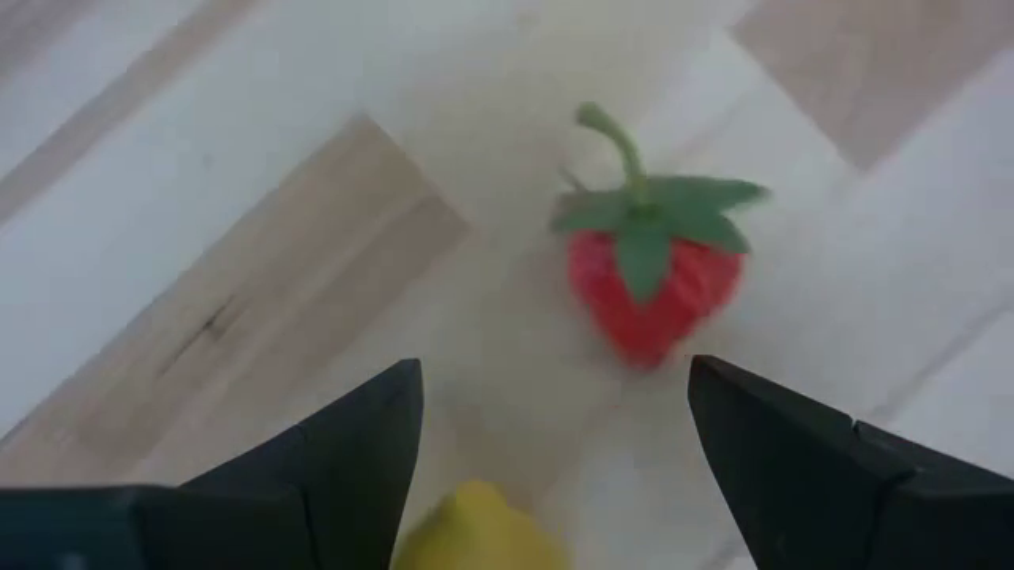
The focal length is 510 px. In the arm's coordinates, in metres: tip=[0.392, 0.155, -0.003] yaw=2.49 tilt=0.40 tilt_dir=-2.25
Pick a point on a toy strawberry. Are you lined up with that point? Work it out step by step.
Toy strawberry: at (650, 273)
Where the gripper would land: (555, 369)
Gap right in the image: about 0.014 m
Gap up in the image: about 0.021 m
Image right, in the arm's axes = (cos(yaw), sin(yaw)) = (cos(2.49), sin(2.49)) = (-0.795, 0.606)
Image up, in the arm's axes = (-sin(yaw), cos(yaw)) = (-0.606, -0.795)
Move = gap right * image right + gap up * image up = 0.014 * (-0.795, 0.606) + 0.021 * (-0.606, -0.795) = (-0.024, -0.008) m
Target = tip + move = (0.392, 0.155) + (-0.024, -0.008) = (0.368, 0.147) m
Distance to move = sqrt((-0.024)^2 + (-0.008)^2) = 0.025 m
Lined up (within 0.02 m)? 0.025 >= 0.02, so no
